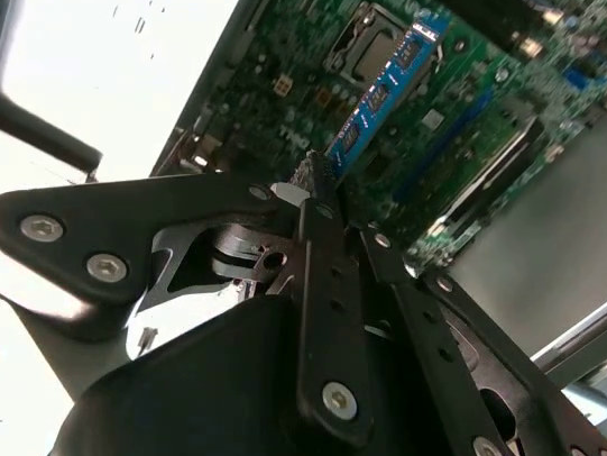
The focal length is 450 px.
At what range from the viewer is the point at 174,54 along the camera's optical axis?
0.593 feet

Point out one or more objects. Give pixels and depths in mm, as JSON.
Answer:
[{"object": "ram", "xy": [386, 89], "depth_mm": 151}]

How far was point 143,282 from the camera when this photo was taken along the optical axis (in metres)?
0.075

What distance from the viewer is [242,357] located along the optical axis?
7.4 centimetres

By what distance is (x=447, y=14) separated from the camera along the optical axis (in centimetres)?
29.6

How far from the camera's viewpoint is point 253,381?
0.071 m

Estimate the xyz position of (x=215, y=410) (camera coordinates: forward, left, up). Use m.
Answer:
(0.063, 0.012, -0.026)

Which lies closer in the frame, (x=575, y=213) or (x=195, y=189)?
(x=195, y=189)

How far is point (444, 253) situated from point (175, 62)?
0.300m

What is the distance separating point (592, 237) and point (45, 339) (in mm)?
323

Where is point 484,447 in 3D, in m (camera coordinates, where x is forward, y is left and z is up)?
(0.071, -0.028, -0.034)

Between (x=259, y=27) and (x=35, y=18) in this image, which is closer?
(x=35, y=18)

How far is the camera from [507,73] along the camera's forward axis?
316mm

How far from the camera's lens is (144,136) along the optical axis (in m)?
0.201

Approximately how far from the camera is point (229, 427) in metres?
0.062

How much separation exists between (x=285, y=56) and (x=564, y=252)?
0.784ft

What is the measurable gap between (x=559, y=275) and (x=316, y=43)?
0.761 feet

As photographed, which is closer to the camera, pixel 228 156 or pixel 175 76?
pixel 175 76
